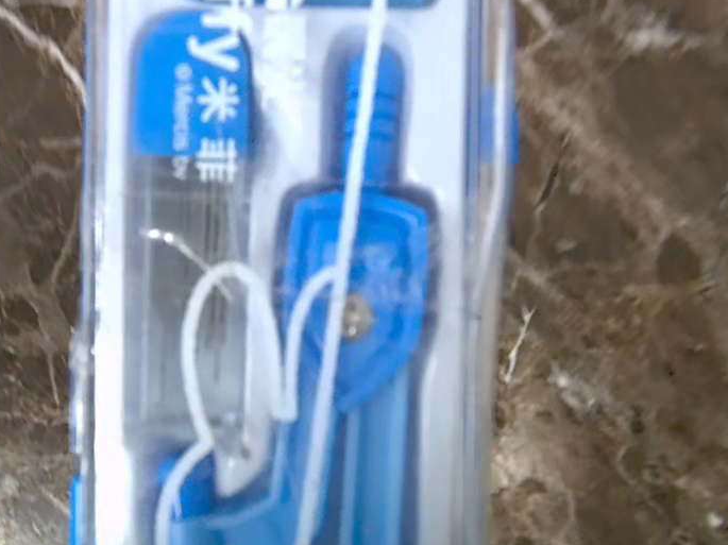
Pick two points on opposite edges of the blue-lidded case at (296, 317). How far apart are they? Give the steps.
Physical size ≈ 4.7 cm
Opposite edges: (81, 310), (496, 325)
Apparent size = √((496 - 81)² + (325 - 310)²) = 415 px
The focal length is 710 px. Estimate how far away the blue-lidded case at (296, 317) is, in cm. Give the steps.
Depth = focal length · physical size / apparent size = 710 · 4.7 / 415 = 8.0 cm
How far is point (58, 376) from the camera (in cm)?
26.4
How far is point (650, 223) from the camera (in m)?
0.250
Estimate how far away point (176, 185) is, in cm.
8.2
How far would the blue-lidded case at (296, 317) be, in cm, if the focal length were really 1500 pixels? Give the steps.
Depth = focal length · physical size / apparent size = 1500 · 4.7 / 415 = 17.0 cm
